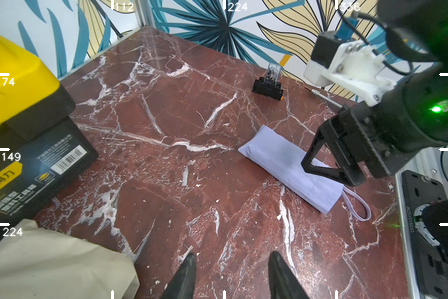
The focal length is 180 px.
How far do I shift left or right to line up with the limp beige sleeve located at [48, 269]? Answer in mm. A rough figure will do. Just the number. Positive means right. -212
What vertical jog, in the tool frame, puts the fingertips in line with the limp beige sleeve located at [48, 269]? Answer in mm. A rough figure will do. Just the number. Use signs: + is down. 111
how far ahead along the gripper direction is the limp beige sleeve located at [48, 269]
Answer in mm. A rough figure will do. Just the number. 65
